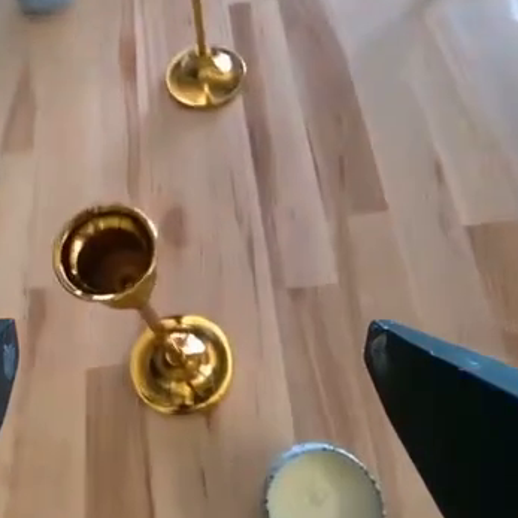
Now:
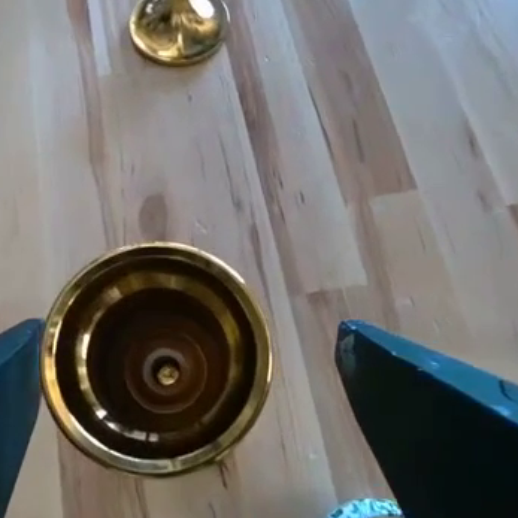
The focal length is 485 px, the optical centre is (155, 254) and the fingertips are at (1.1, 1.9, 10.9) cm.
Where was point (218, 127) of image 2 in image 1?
[229, 157]
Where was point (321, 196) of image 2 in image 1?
[308, 213]
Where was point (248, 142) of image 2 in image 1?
[252, 169]
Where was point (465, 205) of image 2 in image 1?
[426, 225]
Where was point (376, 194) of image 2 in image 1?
[353, 214]
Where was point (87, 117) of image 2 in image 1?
[128, 147]
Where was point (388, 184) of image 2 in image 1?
[364, 206]
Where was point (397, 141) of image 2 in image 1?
[375, 172]
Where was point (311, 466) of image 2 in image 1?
[277, 416]
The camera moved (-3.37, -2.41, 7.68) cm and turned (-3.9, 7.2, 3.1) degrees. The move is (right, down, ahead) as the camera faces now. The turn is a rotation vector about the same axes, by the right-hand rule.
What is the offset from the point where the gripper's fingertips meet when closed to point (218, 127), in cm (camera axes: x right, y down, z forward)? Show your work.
Match in image 1: (229, 157)
Lens distortion: small
Without the rotation = (229, 157) rotated by (3.9, -7.2, -3.1) degrees = (162, 121)
Parallax in x = 162 - 218 = -56 px
Pixels from centre = 162 - 155 = 7 px
Depth = (focal length × move right - pixels from centre × move ahead) / parallax = (485 × (-3.37) - 7 × 7.68) / (-56) = (-1634.45 - 53.76) / (-56) = -1688.21 / (-56) = 30.1 cm
Right of the camera = (x - centre x) × depth / focal length = (218 - 155) × 30.1 / 485 = 3.9 cm
Down from the camera = (y - centre y) × depth / focal length = (127 - 254) × 30.1 / 485 = -7.9 cm
From the fingertips = (right, down, depth) - fingertips = (3.9, -7.9, 30.1) - (1.1, 1.9, 10.9) = (2.8, -9.8, 19.2) cm
Between the fingers? no
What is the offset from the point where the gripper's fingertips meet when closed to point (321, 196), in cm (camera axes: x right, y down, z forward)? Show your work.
Match in image 1: (308, 213)
Lens distortion: small
Without the rotation = (308, 213) rotated by (3.9, -7.2, -3.1) degrees = (241, 175)
Parallax in x = 241 - 321 = -80 px
Pixels from centre = 241 - 155 = 86 px
Depth = (focal length × move right - pixels from centre × move ahead) / parallax = (485 × (-3.37) - 86 × 7.68) / (-80) = (-1634.45 - 660.48) / (-80) = -2294.93 / (-80) = 28.7 cm
Right of the camera = (x - centre x) × depth / focal length = (321 - 155) × 28.7 / 485 = 9.8 cm
Down from the camera = (y - centre y) × depth / focal length = (196 - 254) × 28.7 / 485 = -3.4 cm
From the fingertips = (right, down, depth) - fingertips = (9.8, -3.4, 28.7) - (1.1, 1.9, 10.9) = (8.7, -5.3, 17.8) cm
Between the fingers? no
